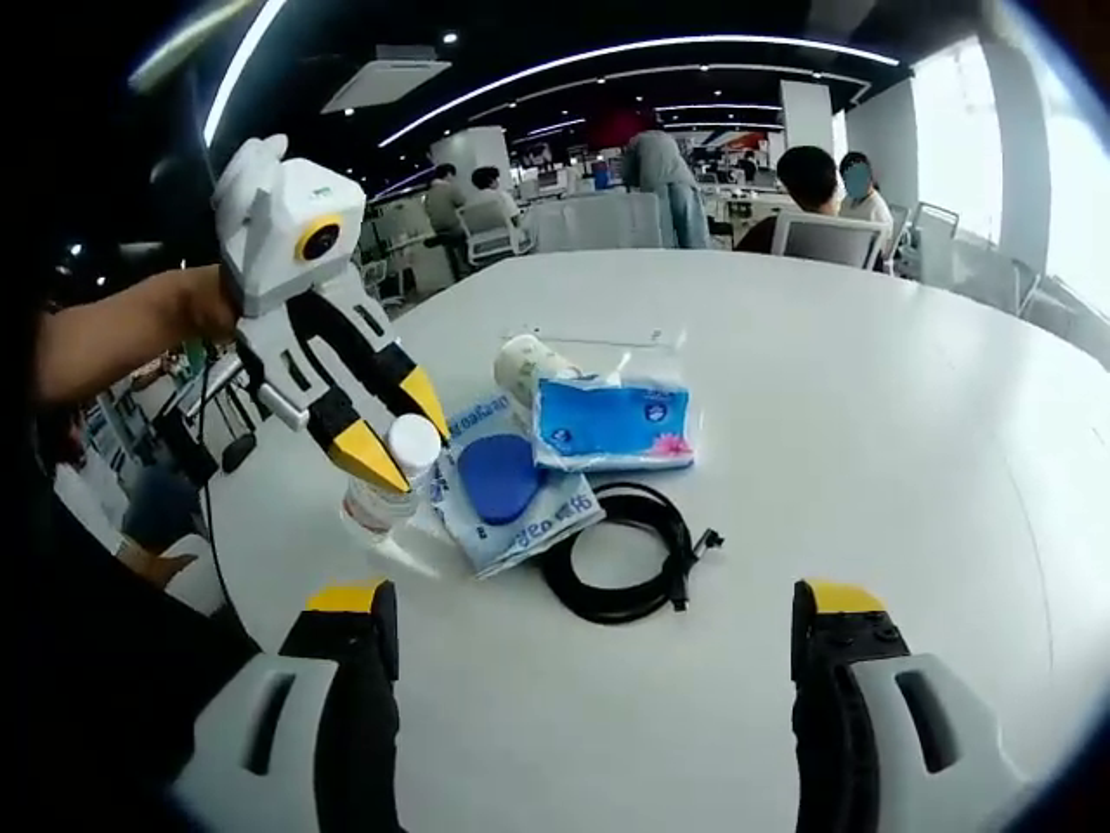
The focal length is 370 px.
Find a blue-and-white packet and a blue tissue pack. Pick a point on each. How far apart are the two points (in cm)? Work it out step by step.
Blue-and-white packet: pixel (564, 507), depth ~ 28.8 cm
Blue tissue pack: pixel (592, 424), depth ~ 32.6 cm
Difference across the image ~ 7.0 cm
Depth difference = 32.6 - 28.8 = 3.8 cm
Total distance = sqrt(difference across the image**2 + depth difference**2) = sqrt(7.0**2 + 3.8**2) = 8.0 cm
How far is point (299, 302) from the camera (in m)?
0.160
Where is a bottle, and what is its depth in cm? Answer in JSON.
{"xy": [422, 455], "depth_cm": 19.2}
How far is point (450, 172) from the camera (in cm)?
323.1
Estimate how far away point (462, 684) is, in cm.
20.3
